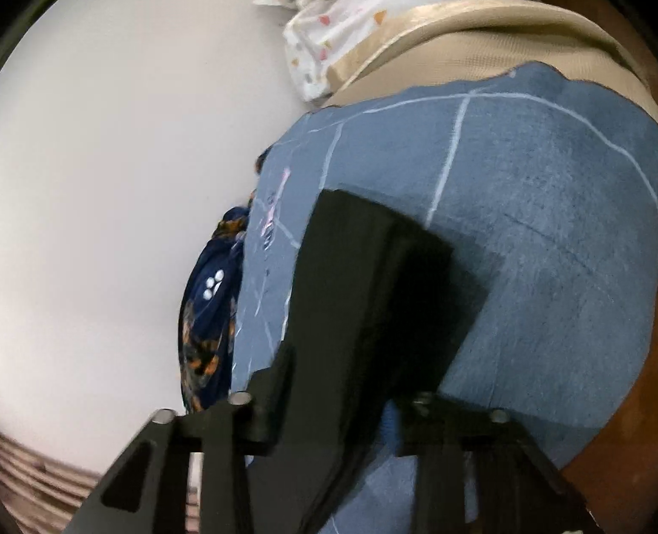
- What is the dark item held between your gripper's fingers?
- A folded black cloth
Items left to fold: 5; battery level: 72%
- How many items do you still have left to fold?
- 5 items
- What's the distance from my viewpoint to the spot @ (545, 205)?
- Looks like 0.053 metres.
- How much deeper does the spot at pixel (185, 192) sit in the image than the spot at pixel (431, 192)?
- My estimate is 0.485 metres.
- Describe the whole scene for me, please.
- My black gripper is at the bottom of the view, around a folded black cloth. Behind it is a large blue fabric with white lines, with a navy patterned fabric to its left and beige and white fabrics above. A plain pale wall fills much of the left side, and a brown surface shows at the right edge.
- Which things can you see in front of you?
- I can see my black gripper, a folded black cloth, a blue fabric with white lines, a dark navy patterned fabric, a beige fabric, a white fabric with small colored shapes, and a pale wall.
